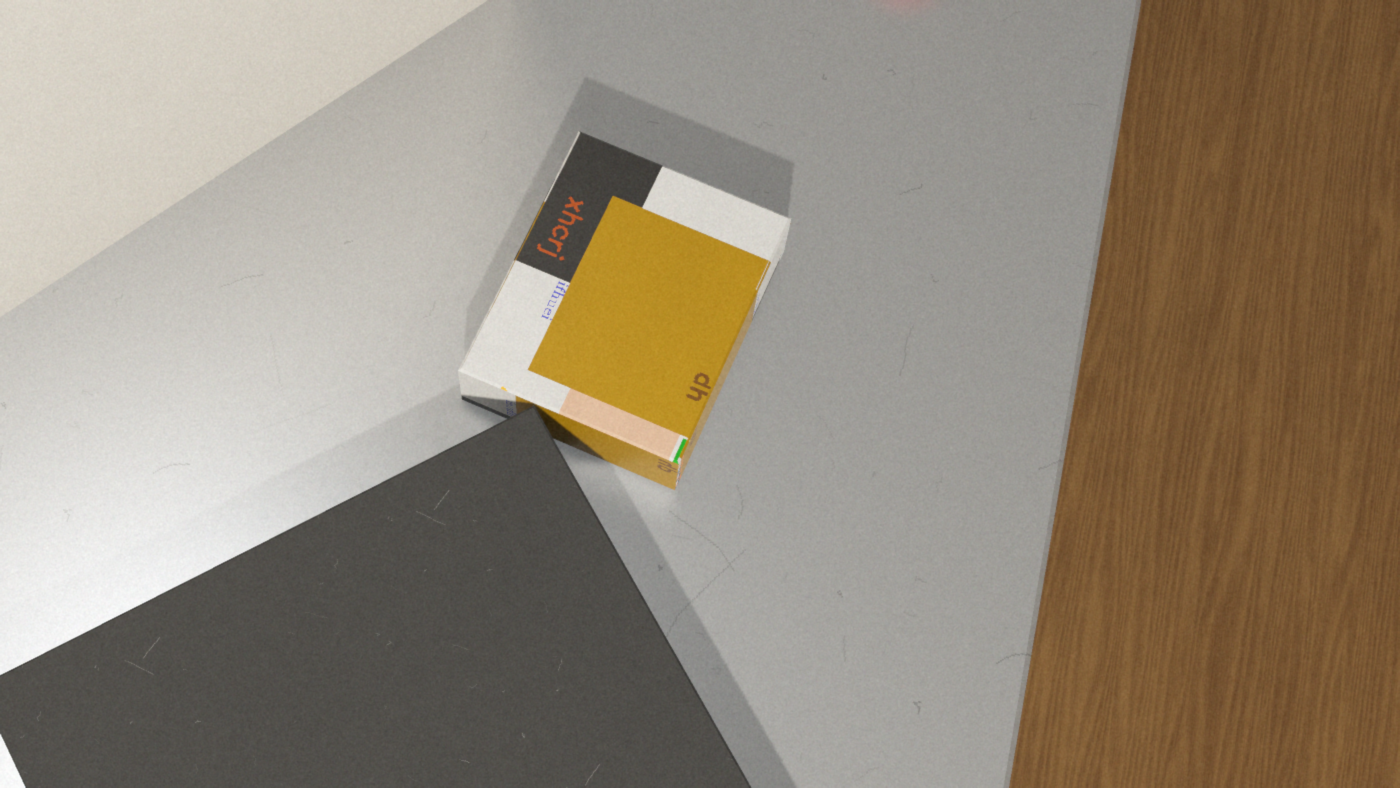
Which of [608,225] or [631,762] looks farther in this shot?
[608,225]

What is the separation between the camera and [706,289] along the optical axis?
70.3cm

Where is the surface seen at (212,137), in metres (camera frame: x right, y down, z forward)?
(-0.157, -0.082, 0.715)

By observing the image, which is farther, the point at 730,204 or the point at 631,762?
the point at 730,204

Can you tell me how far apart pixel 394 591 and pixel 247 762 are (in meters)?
0.065

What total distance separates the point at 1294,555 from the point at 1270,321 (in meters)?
0.193

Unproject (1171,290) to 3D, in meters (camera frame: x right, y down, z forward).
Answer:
(0.376, -0.083, 1.773)

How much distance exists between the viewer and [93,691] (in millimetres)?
648

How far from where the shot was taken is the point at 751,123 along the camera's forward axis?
0.755 m

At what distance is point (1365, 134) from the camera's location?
1831mm

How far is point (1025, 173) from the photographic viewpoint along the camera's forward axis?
0.754m

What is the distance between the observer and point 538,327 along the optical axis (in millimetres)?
695

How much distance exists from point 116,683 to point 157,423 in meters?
0.095

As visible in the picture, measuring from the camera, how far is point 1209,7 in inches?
73.42

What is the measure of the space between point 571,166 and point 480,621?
15.3 centimetres

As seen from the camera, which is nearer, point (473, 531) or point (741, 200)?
point (473, 531)

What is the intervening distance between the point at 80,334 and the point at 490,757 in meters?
0.199

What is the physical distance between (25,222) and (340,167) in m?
0.108

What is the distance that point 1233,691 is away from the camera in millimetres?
1662

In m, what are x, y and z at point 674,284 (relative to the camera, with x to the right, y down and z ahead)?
(-0.008, -0.035, 0.703)

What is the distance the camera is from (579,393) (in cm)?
68.8
